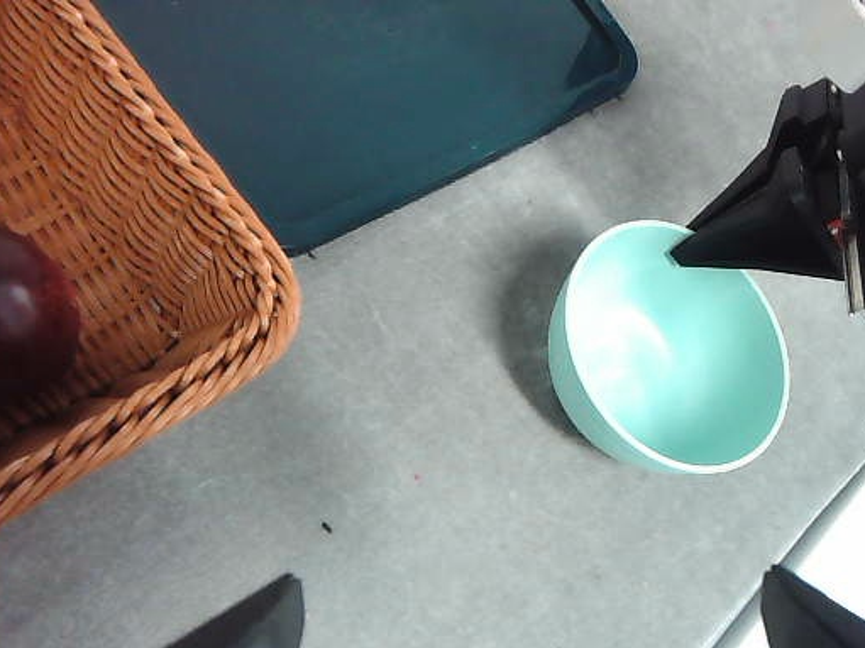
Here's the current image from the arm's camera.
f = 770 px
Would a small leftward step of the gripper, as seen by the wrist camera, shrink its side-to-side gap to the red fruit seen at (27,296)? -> Yes.
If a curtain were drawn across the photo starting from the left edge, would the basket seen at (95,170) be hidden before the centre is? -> Yes.
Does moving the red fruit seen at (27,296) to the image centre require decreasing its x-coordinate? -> No.
